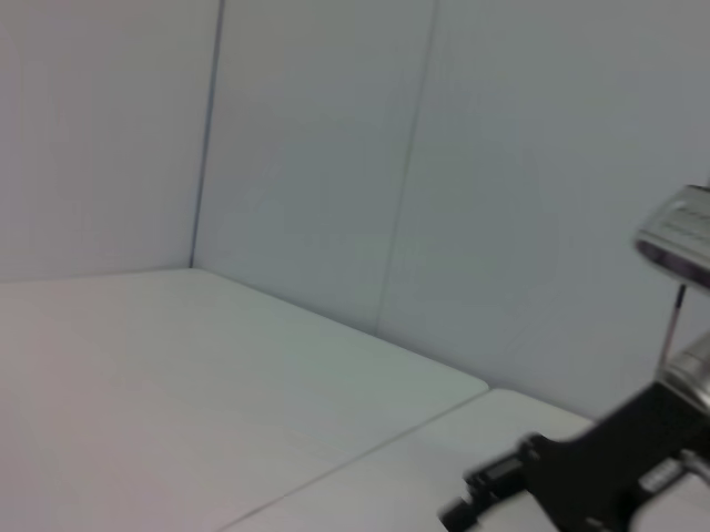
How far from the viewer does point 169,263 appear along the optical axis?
110.4cm

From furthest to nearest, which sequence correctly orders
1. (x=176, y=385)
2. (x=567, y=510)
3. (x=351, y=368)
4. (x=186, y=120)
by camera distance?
(x=186, y=120)
(x=351, y=368)
(x=176, y=385)
(x=567, y=510)

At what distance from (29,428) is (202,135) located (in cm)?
62.7

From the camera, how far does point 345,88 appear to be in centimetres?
94.8

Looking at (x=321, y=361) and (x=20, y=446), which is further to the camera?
(x=321, y=361)

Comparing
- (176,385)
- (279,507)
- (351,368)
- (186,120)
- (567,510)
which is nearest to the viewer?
(567,510)

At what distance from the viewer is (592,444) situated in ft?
1.33

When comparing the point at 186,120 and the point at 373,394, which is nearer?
the point at 373,394

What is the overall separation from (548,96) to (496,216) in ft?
0.50

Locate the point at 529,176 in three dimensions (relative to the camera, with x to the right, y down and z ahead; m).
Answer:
(0.220, -0.113, 0.820)

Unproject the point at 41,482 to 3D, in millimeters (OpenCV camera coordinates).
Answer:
(-219, 153, 490)

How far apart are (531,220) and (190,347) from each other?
43.7 cm

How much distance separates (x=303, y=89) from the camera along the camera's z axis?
3.240ft

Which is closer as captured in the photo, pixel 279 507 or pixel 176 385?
pixel 279 507

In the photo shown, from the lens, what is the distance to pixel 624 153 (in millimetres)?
760

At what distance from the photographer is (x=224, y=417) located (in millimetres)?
636

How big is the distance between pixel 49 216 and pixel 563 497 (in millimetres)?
768

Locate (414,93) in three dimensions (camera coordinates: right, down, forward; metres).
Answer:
(0.088, -0.233, 0.893)

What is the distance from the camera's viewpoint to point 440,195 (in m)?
0.89

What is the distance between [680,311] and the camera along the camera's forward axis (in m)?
0.74

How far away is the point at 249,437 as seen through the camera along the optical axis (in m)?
0.61

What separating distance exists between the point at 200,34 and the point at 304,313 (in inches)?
17.67

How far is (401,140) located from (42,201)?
483 millimetres
